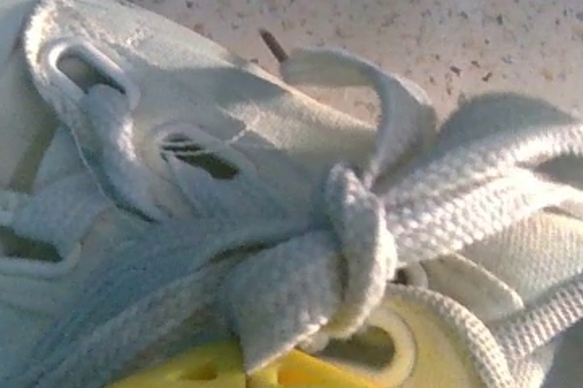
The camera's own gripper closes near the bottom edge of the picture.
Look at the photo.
[request] Quick one: in the hand's frame, is the knot @ [360, 238] up or down from the tool line, and how far, in cm?
[reply] Up: 2.7cm
[request] how far is the knot @ [360, 238] off the gripper centerline, left or right, in cm?
[reply] Right: 1.4cm
